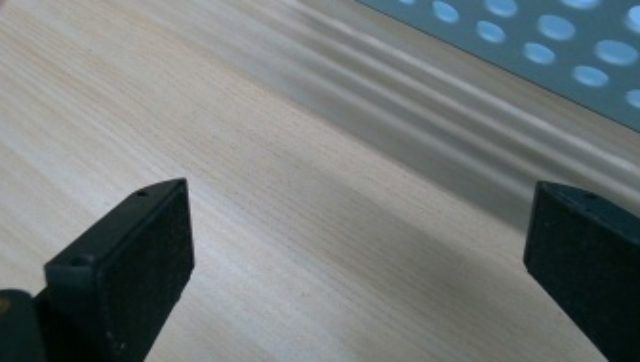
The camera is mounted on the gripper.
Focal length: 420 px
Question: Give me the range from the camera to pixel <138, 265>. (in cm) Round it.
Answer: 7

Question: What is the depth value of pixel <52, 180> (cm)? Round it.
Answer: 18

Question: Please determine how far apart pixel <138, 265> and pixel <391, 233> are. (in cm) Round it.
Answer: 9

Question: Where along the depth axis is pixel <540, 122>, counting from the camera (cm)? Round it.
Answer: 14

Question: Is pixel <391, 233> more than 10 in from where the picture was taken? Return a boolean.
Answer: false

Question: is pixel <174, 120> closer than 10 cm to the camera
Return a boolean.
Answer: false

